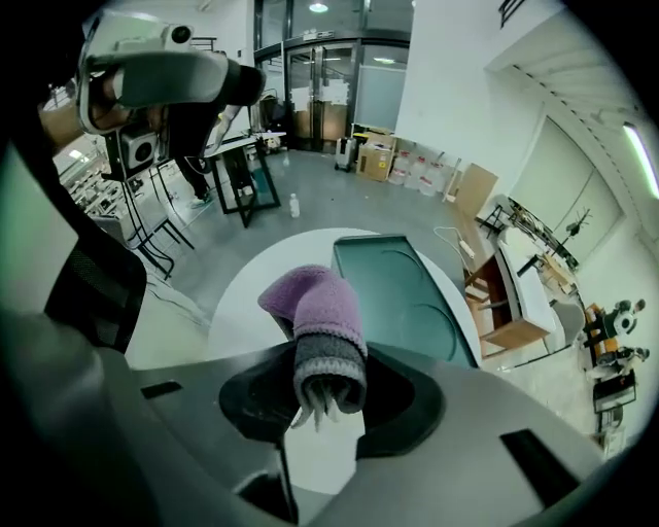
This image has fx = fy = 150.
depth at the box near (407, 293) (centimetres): 20.4
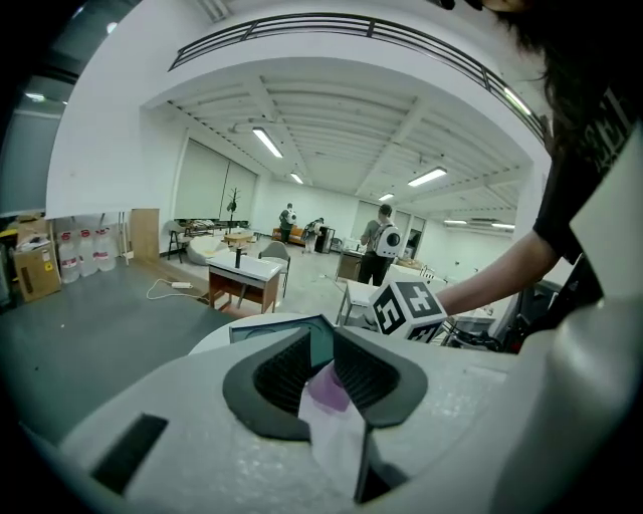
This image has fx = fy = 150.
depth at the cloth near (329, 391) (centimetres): 20.2
